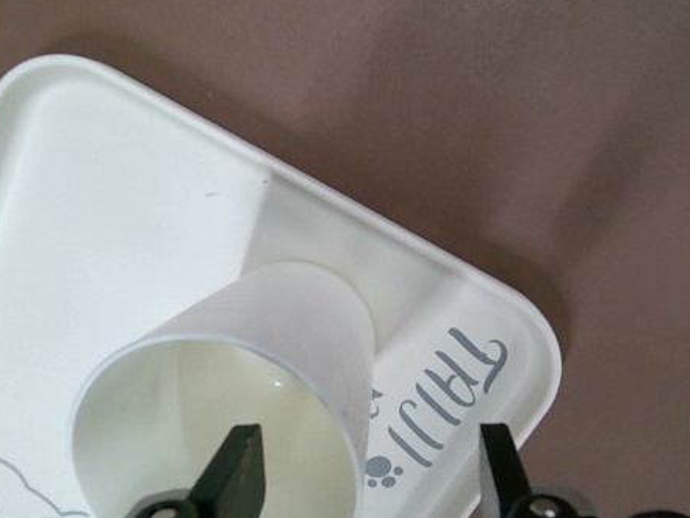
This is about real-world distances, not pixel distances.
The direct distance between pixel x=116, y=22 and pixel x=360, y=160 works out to ten centimetres.
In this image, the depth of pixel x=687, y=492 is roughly twenty-two centimetres.
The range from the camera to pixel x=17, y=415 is twenty-seven centimetres.
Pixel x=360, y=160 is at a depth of twenty-one centimetres.
